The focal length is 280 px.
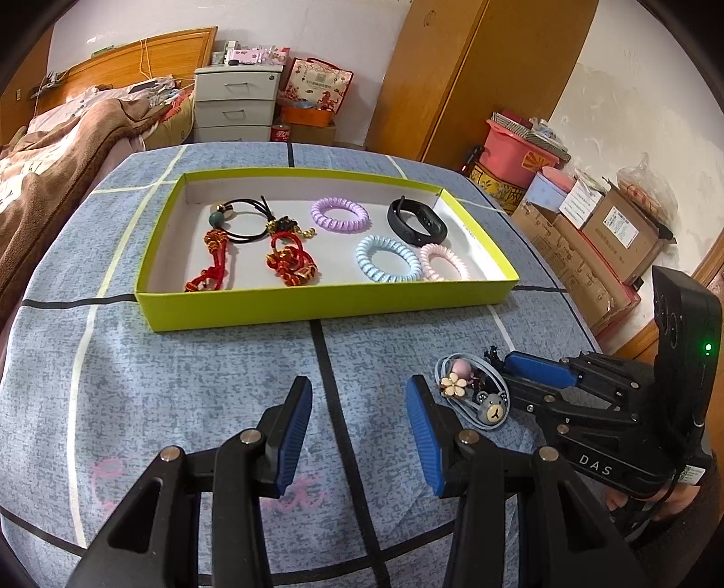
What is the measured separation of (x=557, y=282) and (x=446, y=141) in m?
0.91

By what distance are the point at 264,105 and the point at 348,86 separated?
540 mm

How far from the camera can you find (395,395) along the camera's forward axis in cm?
15.2

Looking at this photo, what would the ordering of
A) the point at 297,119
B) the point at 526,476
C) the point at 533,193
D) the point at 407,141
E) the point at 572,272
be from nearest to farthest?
the point at 526,476 < the point at 572,272 < the point at 533,193 < the point at 407,141 < the point at 297,119

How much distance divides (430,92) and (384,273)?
1.12 m

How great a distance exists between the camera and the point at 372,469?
12.2 centimetres

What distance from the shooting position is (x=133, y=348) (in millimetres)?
122

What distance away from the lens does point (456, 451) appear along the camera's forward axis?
2.89 inches

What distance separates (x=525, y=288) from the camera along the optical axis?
263 mm

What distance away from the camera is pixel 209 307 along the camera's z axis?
13.1cm

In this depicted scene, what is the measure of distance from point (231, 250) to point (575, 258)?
738mm

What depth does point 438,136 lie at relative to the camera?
91.4 centimetres

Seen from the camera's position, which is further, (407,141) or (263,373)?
(407,141)

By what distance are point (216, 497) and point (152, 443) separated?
8.5cm

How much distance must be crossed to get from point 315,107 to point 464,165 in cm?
88.2

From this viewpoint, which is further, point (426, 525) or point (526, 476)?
point (426, 525)

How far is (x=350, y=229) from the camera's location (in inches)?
9.06

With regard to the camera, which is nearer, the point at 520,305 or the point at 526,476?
the point at 526,476

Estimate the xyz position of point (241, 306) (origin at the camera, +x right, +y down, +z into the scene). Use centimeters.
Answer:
(-6.1, -0.3, 13.8)

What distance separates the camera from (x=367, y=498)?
0.366 ft

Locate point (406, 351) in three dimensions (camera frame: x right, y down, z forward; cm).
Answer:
(3.1, 2.5, 17.3)

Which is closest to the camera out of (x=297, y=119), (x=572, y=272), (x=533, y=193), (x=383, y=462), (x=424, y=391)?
(x=424, y=391)

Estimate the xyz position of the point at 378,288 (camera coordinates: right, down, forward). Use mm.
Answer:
(12, -13, 159)
